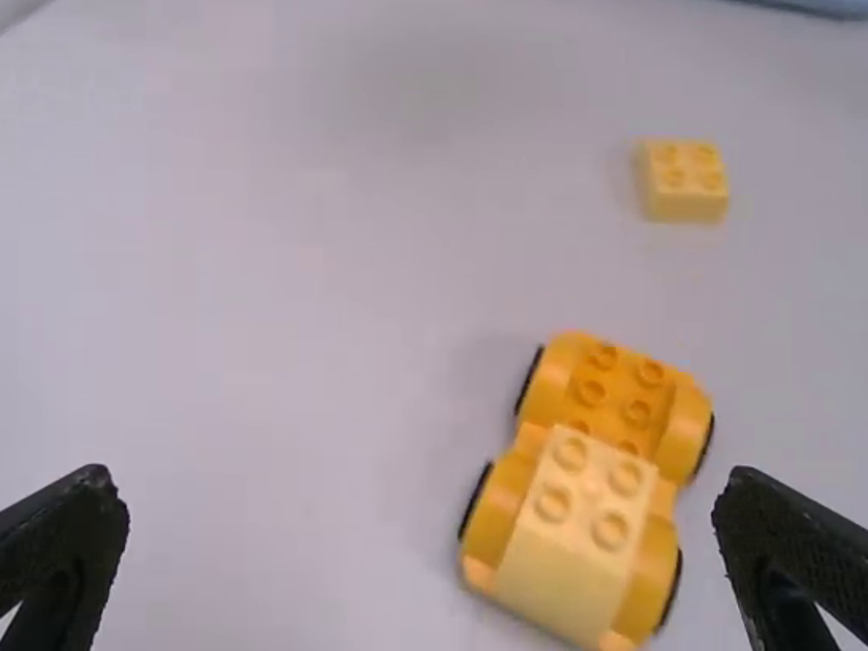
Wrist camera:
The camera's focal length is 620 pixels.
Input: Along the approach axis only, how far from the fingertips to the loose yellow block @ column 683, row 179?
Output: To be level with the loose yellow block @ column 683, row 179, the gripper must still advance 19.5cm.
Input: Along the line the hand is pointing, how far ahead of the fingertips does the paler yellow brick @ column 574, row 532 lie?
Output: The gripper's remaining advance to be level with the paler yellow brick @ column 574, row 532 is 4.7cm.
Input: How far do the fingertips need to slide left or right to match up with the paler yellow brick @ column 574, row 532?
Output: Laterally, the paler yellow brick @ column 574, row 532 lies away from the gripper tips by 4.2cm to the right.
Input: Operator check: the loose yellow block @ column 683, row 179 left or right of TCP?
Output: The lateral correction needed for the loose yellow block @ column 683, row 179 is to the right.
